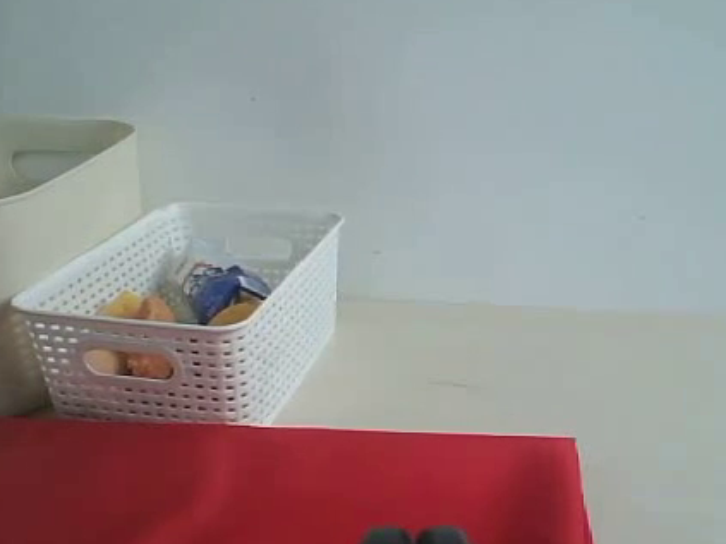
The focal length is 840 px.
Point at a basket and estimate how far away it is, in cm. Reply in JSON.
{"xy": [237, 371], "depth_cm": 48.1}
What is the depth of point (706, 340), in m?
0.640
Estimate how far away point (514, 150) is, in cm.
63.0
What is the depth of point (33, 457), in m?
0.481
